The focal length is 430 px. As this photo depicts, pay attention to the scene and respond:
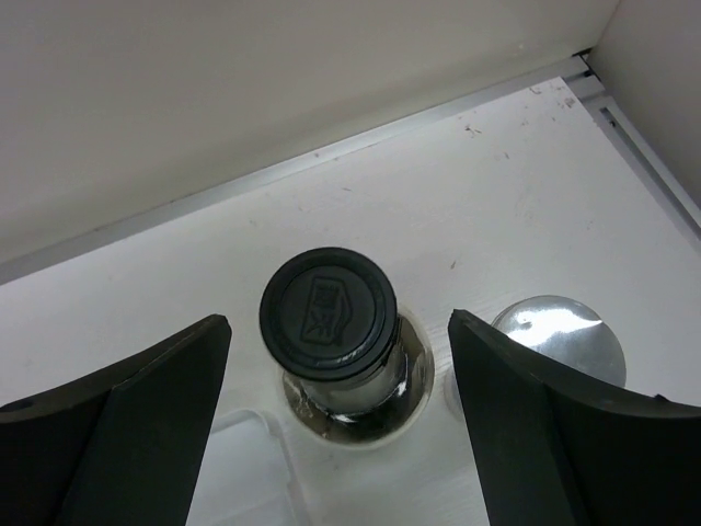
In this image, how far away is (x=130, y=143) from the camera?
0.337 meters

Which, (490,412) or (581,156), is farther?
(581,156)

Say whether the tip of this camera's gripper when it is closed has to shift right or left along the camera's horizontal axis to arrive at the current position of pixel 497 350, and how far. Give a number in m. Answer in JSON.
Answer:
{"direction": "right", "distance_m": 0.041}

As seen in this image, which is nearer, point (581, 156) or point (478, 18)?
point (478, 18)

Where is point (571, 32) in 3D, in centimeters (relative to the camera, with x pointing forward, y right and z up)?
(41.1, 21.1, 22.6)

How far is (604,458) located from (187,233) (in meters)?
0.378

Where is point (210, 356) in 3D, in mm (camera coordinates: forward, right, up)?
(132, -43, -28)

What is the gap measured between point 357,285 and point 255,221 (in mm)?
304

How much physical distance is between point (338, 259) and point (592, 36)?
470 millimetres

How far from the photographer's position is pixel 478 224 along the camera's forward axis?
1.220ft

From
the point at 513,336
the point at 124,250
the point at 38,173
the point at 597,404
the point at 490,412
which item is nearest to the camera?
the point at 597,404

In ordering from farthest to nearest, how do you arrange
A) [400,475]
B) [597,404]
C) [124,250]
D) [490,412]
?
[124,250] > [400,475] > [490,412] > [597,404]

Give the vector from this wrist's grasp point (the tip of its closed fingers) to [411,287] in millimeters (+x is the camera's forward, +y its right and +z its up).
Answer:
(206, 53, 2)

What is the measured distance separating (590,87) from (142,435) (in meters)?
0.495

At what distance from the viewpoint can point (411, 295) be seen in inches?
13.88

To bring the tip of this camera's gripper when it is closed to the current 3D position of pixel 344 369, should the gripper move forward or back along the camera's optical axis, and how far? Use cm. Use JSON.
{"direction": "back", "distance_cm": 5.5}

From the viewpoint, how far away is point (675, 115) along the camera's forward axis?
389 millimetres

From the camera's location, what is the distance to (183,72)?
0.297m

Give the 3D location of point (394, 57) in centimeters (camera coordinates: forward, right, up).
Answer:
(35.6, 3.5, 17.4)

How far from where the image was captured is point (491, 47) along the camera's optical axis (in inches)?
15.33

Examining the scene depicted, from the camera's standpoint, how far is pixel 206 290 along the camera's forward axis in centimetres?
36.5

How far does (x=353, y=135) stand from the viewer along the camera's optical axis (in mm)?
417

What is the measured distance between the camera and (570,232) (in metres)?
0.364

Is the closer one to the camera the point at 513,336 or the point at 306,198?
the point at 513,336

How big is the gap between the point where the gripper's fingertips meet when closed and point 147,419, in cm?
7.1

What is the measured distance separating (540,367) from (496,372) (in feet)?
0.045

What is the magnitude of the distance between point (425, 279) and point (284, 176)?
6.42 inches
